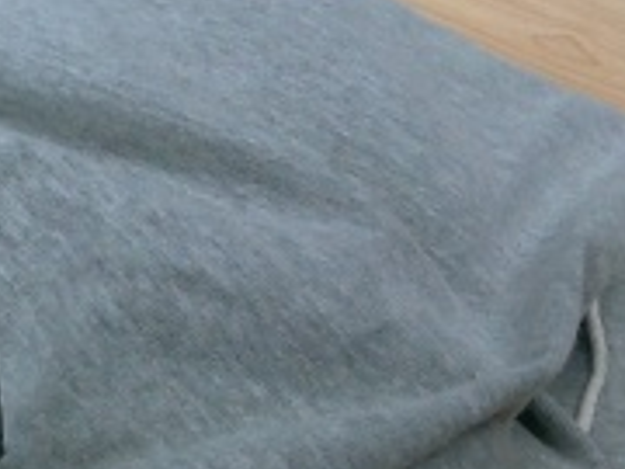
- depth of the garment at column 217, row 251
I need it in m.
- Approximately 0.114 metres
- which one closer to camera, point column 137, row 220 or point column 550, row 119?
- Point column 137, row 220
- distance from camera to point column 248, row 213 (m)?
- Approximately 0.126 metres
- From the camera, how far is point column 22, row 67 (m)?
- Approximately 0.144 metres
- How far into the scene is point column 206, row 5, counting from the camera (m)?
- Approximately 0.169 metres
